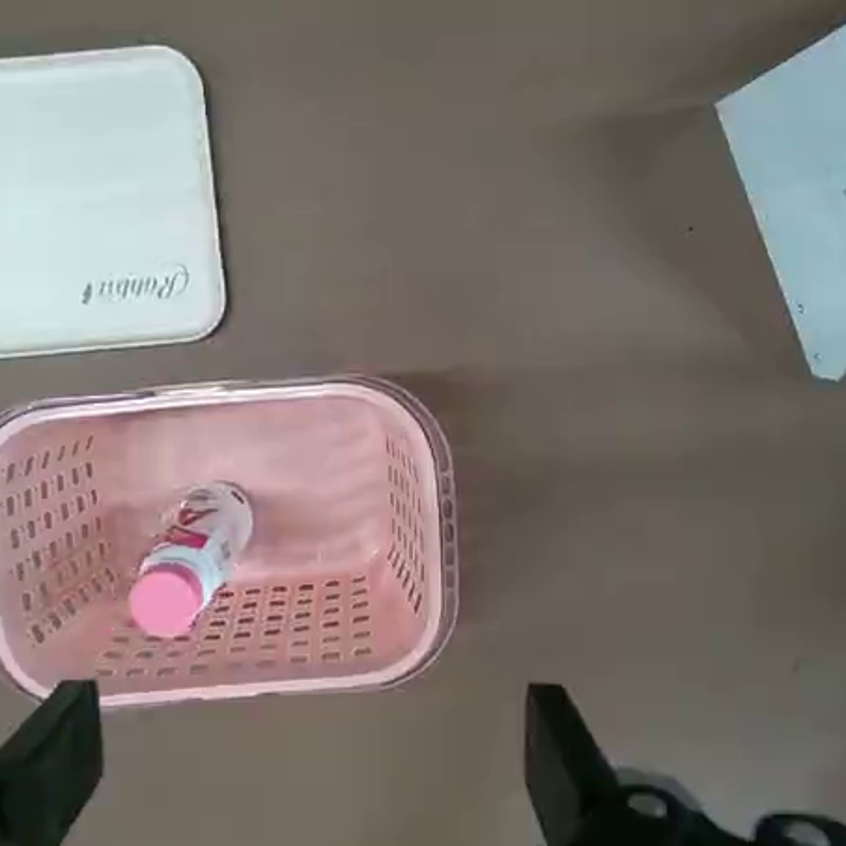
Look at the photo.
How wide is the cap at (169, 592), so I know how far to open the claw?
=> About 0.039 meters across.
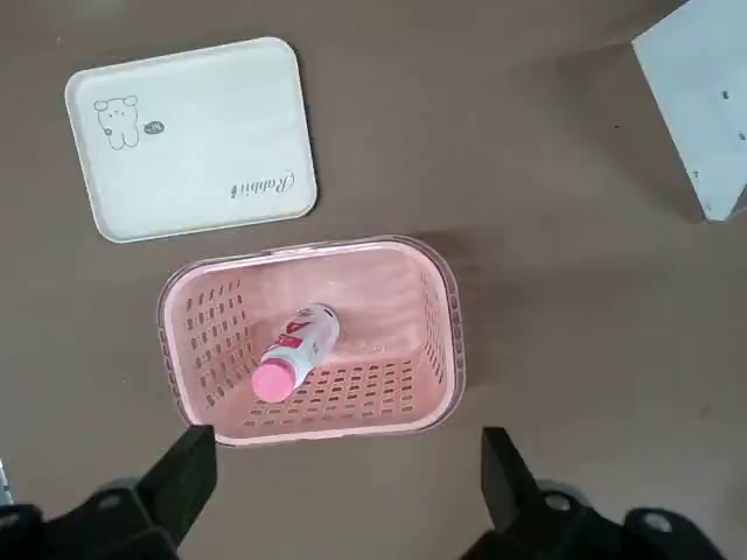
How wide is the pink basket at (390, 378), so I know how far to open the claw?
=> About 0.197 meters across.
